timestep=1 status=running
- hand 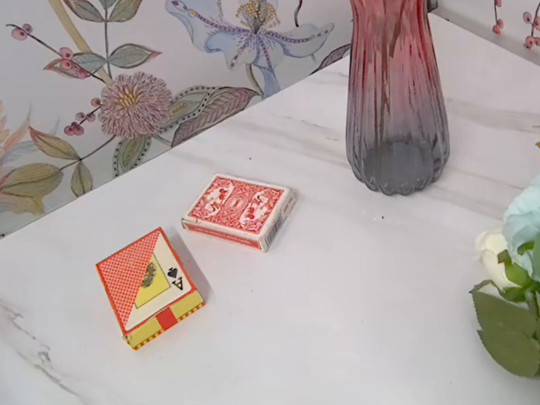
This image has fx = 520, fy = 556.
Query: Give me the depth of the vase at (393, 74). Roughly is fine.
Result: 42 cm
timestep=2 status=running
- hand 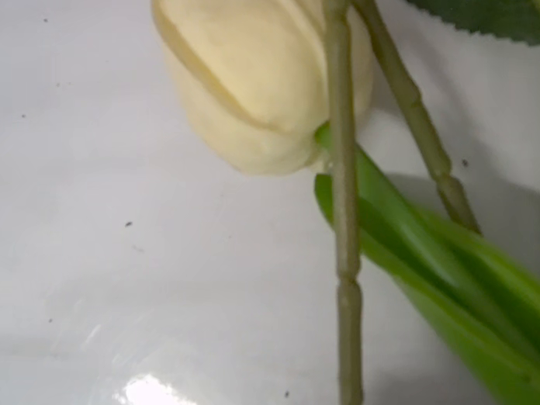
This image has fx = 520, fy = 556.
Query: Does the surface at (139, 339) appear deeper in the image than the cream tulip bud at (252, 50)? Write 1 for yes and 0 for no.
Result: 1
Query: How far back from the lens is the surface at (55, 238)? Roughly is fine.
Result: 13 cm
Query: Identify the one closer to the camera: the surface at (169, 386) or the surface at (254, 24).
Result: the surface at (254, 24)
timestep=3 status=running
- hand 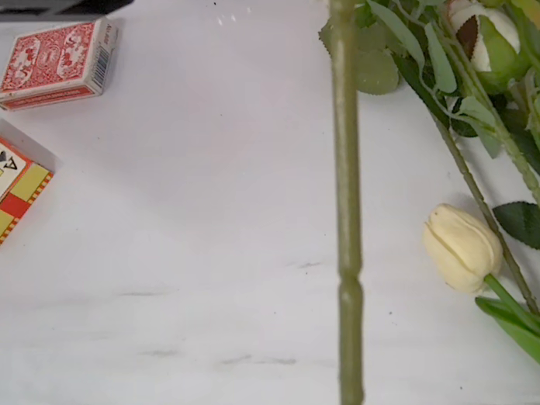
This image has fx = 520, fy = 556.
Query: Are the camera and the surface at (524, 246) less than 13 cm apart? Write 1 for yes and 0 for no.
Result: 0
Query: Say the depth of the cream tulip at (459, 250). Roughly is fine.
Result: 25 cm
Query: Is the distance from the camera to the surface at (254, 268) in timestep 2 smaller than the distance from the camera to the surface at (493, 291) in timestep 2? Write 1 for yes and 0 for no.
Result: 0
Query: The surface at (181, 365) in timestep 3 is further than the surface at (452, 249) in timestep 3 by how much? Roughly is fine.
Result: 7 cm
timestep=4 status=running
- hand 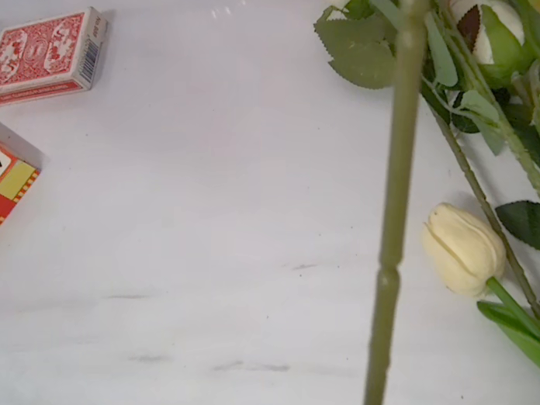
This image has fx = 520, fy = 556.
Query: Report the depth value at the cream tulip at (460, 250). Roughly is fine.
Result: 23 cm
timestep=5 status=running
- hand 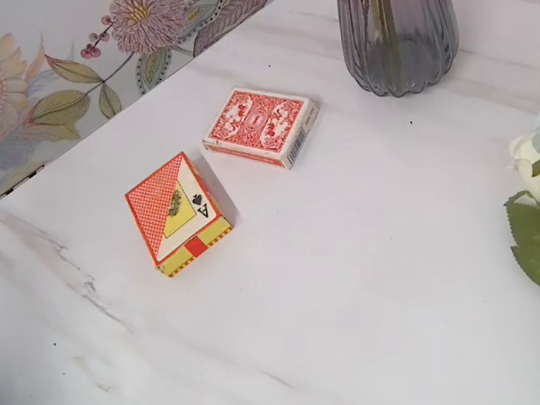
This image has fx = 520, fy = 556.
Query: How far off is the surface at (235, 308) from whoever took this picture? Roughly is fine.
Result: 42 cm
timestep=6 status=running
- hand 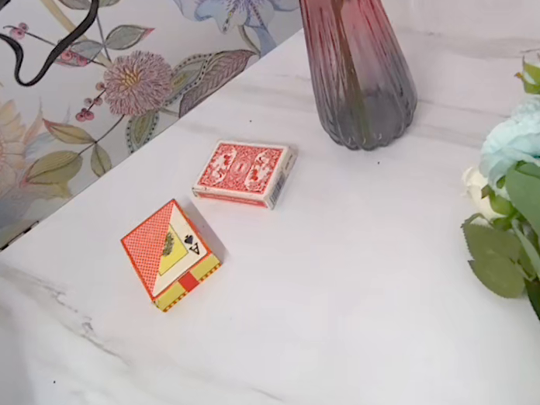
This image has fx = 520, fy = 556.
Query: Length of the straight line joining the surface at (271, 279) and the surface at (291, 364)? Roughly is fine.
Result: 8 cm
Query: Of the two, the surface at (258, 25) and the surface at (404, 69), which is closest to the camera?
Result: the surface at (404, 69)
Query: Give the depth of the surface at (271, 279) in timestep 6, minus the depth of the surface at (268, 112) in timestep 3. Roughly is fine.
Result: 11 cm
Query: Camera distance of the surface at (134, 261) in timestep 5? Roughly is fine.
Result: 49 cm
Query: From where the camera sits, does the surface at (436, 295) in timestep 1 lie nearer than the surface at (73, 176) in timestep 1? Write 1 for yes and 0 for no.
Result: 1
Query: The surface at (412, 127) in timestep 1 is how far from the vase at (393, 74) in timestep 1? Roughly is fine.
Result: 6 cm
